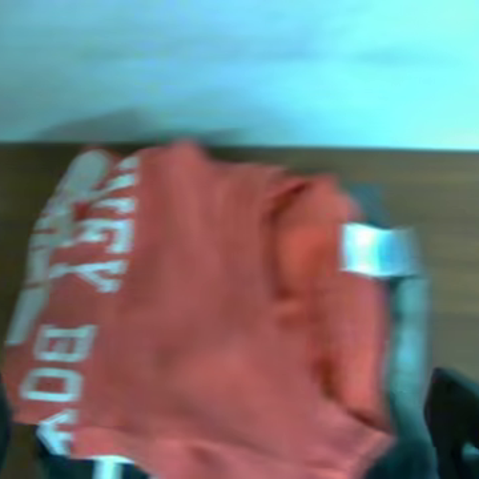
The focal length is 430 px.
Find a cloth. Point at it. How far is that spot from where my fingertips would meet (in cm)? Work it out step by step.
Where the fingertips would meet: at (216, 393), depth ≈ 9.5 cm
Cloth: at (194, 351), depth ≈ 24.4 cm
Ahead = object depth - fingertip depth = 24.4 - 9.5 = 14.9 cm
Right of the fingertips ≈ -1.4 cm
Down from the fingertips ≈ 2.9 cm
Total distance = √(ahead² + right² + down²) = √(14.9² + (-1.4)² + 2.9²) = 15.2 cm
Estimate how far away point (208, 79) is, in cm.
32.2
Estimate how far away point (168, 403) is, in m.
0.227
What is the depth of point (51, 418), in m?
0.245
